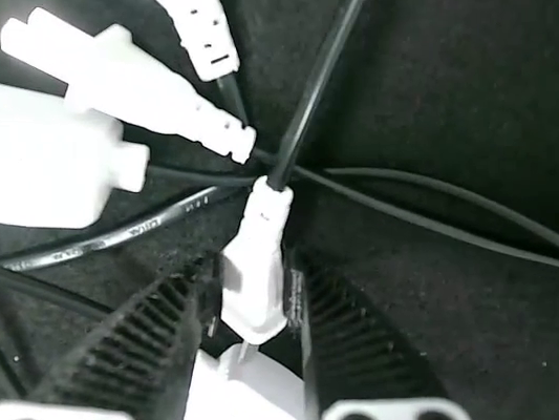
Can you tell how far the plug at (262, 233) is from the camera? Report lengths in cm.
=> 11.2 cm.
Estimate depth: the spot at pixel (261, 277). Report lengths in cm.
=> 11.7 cm.
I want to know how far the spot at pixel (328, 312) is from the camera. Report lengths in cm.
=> 10.5 cm.
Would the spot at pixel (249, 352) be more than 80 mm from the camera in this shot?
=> Yes.
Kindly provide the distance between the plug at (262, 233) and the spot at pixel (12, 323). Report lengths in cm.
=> 8.4 cm.
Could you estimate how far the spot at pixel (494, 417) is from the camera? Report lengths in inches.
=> 6.0 in.
